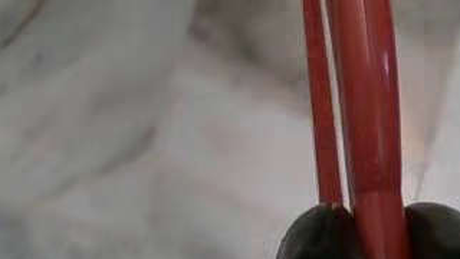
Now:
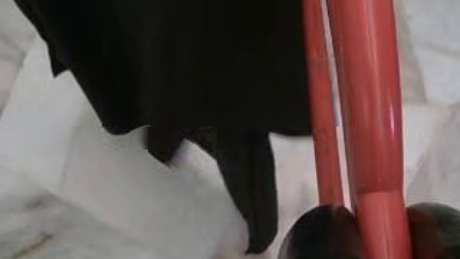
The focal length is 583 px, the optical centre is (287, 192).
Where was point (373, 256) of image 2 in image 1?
on the gripper
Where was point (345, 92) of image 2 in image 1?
on the gripper
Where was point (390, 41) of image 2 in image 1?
moved
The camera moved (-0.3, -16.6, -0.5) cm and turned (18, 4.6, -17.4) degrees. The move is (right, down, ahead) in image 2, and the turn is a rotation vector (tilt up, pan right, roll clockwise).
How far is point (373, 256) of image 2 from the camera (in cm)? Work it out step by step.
Match in image 1: it moves with the camera, so can't triangulate
Depth ≈ 7.8 cm
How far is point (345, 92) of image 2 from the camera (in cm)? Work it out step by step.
Match in image 1: it moves with the camera, so can't triangulate
Depth ≈ 9.0 cm
